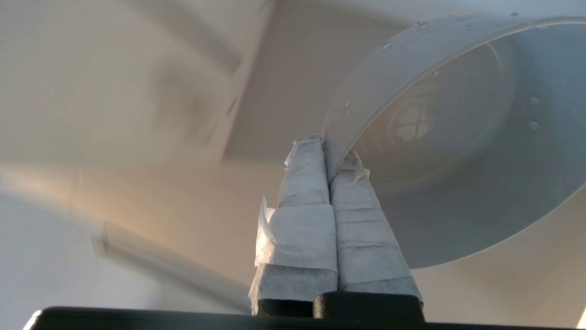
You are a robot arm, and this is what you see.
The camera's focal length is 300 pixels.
Operator: Can you estimate how far pixel <300, 94> is from pixel <232, 274>? Give it in m. Roughly is fine. Tell me briefly.
Robot: It's about 0.40 metres.
Operator: How far does pixel <206, 206> lie from the point of view of this shot? Give it in m. Roughly is fine. Tell me briefly.
Robot: Roughly 0.64 metres.
Operator: Checking: how far is pixel <423, 282> from my camera right now? Give it in m. Roughly is fine. Tell me briefly.
Robot: Roughly 0.56 metres.
Operator: What distance is pixel <300, 118> from the camera at? Give it in m. Roughly is fine. Tell me briefly.
Robot: 0.60 metres.
Operator: What's the as-the-crow-flies distance from pixel <423, 282> to pixel <300, 118>? Give it in m. Roughly is fine. Tell me briefly.
Robot: Estimated: 0.39 metres.
